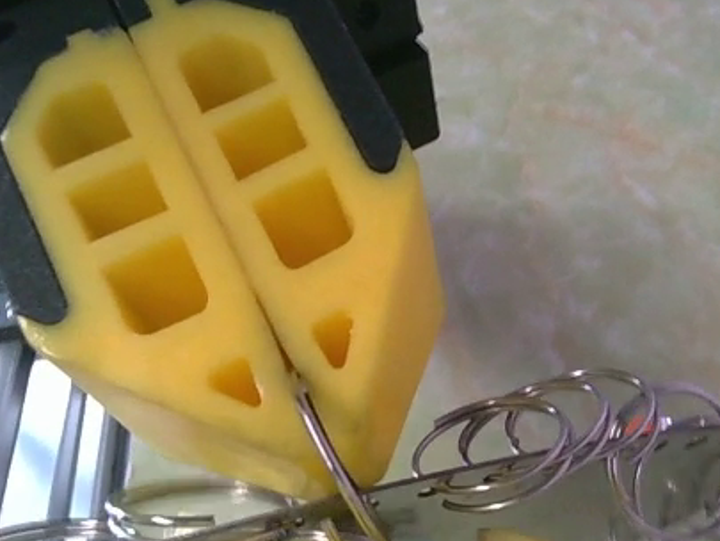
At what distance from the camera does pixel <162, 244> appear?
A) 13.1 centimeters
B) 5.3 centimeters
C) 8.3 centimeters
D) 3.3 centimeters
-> C)
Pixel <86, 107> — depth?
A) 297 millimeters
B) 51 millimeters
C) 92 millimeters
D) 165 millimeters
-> C)
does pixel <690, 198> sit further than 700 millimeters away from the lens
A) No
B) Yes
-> A)
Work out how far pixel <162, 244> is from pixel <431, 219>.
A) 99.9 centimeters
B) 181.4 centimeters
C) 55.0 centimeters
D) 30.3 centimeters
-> D)
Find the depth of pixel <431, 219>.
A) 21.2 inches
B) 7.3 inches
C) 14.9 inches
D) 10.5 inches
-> C)
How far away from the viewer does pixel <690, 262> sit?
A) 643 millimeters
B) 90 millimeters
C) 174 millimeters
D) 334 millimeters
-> D)
